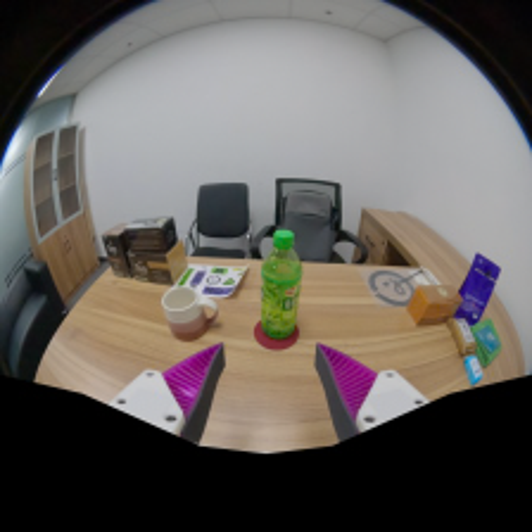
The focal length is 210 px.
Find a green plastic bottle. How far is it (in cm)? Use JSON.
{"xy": [281, 288], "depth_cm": 31.6}
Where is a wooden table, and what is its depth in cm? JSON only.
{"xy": [119, 352], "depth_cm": 31.4}
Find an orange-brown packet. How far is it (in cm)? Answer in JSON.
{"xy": [431, 300], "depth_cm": 34.6}
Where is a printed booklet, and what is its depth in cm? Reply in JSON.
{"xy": [212, 279], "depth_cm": 54.6}
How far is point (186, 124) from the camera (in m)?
1.274
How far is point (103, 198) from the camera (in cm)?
158.8
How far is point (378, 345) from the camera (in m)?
0.352
